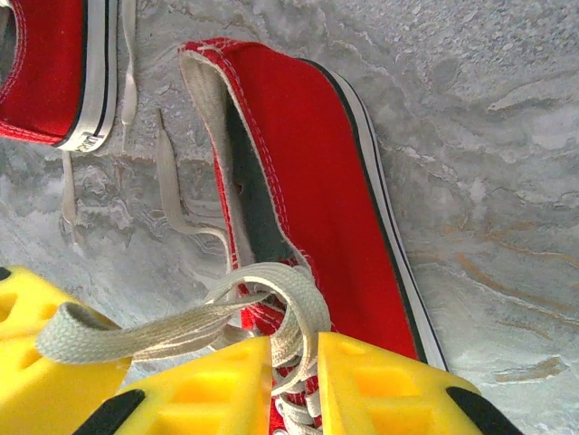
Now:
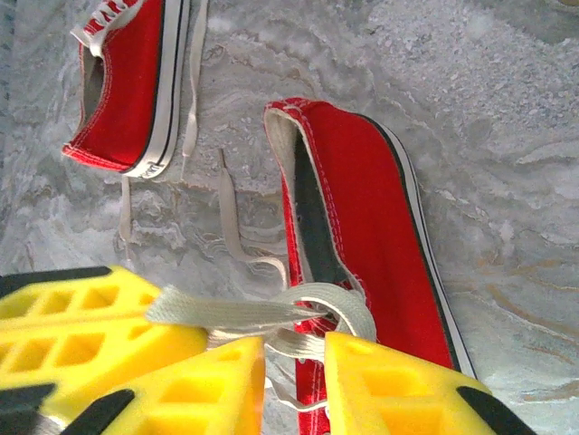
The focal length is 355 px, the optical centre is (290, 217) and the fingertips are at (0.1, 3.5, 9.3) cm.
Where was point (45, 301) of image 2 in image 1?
out of view
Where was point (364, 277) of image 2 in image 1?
[311, 253]
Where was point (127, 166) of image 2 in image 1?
[58, 138]
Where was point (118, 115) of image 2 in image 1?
[39, 78]
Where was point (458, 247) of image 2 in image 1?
[423, 212]
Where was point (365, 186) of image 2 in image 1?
[309, 144]
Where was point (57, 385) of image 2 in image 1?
out of view
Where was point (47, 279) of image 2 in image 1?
out of view
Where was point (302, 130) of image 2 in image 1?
[225, 76]
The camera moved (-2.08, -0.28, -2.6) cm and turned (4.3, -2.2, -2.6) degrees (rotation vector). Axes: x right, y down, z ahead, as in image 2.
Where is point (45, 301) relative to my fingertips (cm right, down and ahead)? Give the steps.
Match in image 1: out of view, so can't triangulate
Depth: about 10.7 cm
Right of the camera = (x - centre x) * depth / focal length = (45 - 290) * 10.7 / 355 = -7.4 cm
Down from the camera = (y - centre y) * depth / focal length = (301 - 217) * 10.7 / 355 = 2.5 cm
From the fingertips = (right, down, depth) - fingertips = (-7.4, 2.5, 10.7) - (0.1, 3.5, 9.3) = (-7.5, -1.0, 1.4) cm
Between the fingers? no
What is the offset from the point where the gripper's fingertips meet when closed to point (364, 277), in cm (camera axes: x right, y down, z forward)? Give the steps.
Match in image 1: (311, 253)
Lens distortion: small
Without the rotation = (311, 253) rotated by (-4.3, 2.2, 2.6) degrees = (323, 282)
Shift in x = 323 - 364 = -41 px
Pixels from centre = 323 - 290 = 33 px
Depth = (focal length * move right - pixels from centre * move ahead) / shift = (355 * (-2.08) - 33 * (-2.6)) / (-41) = (-738.4 - (-85.8)) / (-41) = -652.6 / (-41) = 15.9 cm
Right of the camera = (x - centre x) * depth / focal length = (364 - 290) * 15.9 / 355 = 3.3 cm
Down from the camera = (y - centre y) * depth / focal length = (277 - 217) * 15.9 / 355 = 2.7 cm
From the fingertips = (right, down, depth) - fingertips = (3.3, 2.7, 15.9) - (0.1, 3.5, 9.3) = (3.2, -0.8, 6.6) cm
Between the fingers? no
